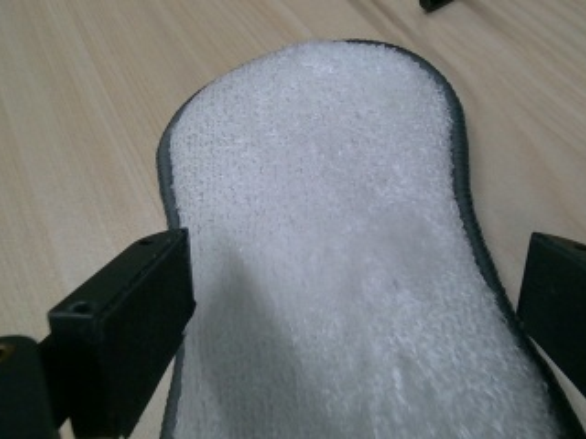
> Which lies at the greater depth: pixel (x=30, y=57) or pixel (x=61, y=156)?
pixel (x=30, y=57)
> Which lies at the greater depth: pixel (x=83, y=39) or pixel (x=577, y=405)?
pixel (x=83, y=39)
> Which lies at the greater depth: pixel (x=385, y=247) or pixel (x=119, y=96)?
pixel (x=119, y=96)
